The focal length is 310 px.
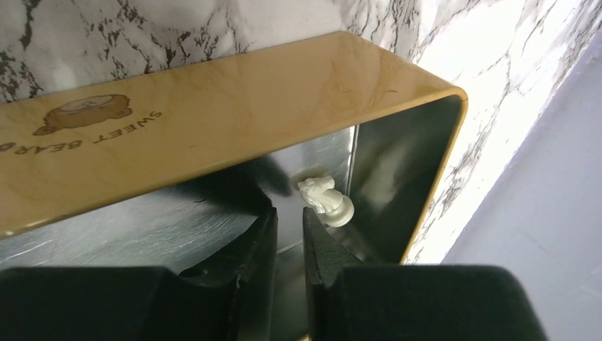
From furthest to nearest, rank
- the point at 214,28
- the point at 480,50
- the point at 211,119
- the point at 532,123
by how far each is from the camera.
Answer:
1. the point at 532,123
2. the point at 480,50
3. the point at 214,28
4. the point at 211,119

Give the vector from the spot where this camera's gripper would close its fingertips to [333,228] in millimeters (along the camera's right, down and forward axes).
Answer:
(24, 13, 32)

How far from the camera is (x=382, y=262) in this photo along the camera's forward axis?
6.28 inches

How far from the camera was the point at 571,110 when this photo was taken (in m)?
0.26

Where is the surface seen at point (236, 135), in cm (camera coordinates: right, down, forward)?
(-1.4, -0.8, 6.4)

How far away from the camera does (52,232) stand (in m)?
0.10

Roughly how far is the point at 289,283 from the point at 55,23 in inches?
6.24

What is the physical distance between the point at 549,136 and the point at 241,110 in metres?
0.32

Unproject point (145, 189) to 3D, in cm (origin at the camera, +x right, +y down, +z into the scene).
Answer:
(-2.7, 0.3, 5.3)

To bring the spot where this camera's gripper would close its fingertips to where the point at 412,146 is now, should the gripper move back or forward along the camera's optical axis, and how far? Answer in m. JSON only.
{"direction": "back", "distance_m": 0.034}

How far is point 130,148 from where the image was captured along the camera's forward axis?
2.38 inches

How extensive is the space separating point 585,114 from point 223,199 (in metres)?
0.30

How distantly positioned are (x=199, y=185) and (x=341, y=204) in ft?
0.23

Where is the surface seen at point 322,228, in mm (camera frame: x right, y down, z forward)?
(7, 20, 112)

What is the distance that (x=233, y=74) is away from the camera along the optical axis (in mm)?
87

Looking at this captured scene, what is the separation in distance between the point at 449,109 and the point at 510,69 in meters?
0.14

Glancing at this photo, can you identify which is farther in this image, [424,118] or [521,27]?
[521,27]

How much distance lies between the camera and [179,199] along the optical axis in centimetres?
11.6

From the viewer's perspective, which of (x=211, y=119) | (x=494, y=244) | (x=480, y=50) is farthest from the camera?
(x=494, y=244)

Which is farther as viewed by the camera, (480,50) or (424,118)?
(480,50)

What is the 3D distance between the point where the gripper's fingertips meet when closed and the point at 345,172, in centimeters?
3.6

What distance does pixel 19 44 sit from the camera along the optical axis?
70mm

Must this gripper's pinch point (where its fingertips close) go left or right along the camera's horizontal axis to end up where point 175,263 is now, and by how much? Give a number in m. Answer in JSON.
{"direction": "left", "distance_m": 0.049}

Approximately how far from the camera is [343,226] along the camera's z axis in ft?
0.60

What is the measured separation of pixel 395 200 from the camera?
0.14 meters

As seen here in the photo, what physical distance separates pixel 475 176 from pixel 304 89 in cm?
24.7
